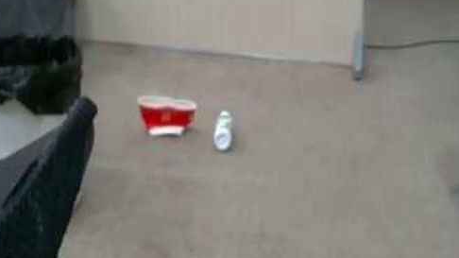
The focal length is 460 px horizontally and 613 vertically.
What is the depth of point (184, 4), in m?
1.90
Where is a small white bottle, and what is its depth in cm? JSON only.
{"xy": [225, 122], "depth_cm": 126.8}
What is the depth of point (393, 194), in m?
1.09
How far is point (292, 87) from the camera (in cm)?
163.9
